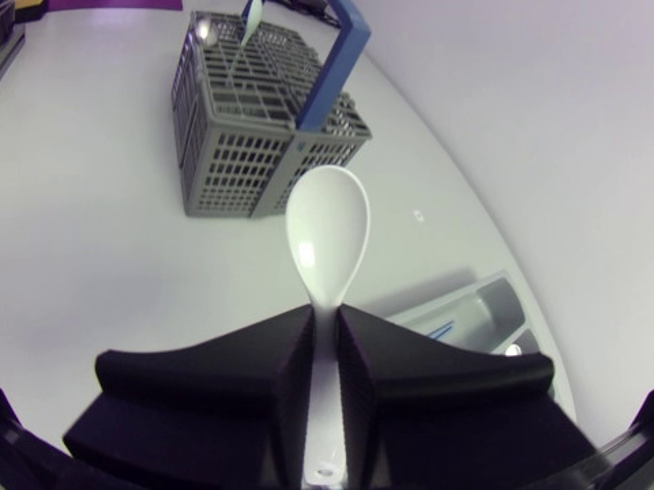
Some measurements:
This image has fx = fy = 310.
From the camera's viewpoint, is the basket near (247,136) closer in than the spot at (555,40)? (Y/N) Y
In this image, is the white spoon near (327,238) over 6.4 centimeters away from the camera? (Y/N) Y
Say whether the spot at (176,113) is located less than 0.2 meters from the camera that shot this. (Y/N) N
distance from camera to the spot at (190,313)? 0.226 meters
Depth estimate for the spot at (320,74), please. 0.187 meters
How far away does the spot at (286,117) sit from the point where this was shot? 0.213 meters
